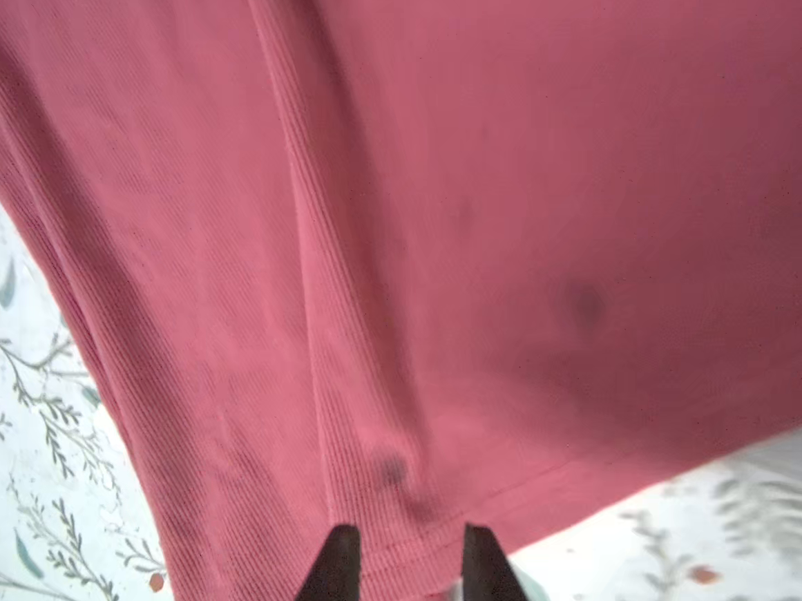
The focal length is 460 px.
Question: Per the end effector's camera, does it need to go up or down to point at the maroon cloth at [492, 194]?
Answer: I'd say up.

Question: Is the maroon cloth at [492, 194] found on the right side of the jaws from the camera's view? (Y/N)
Answer: Y

Question: How far is the maroon cloth at [492, 194] beyond where the jaws currently end, along the gripper axis?
Answer: Around 0.069 m forward.

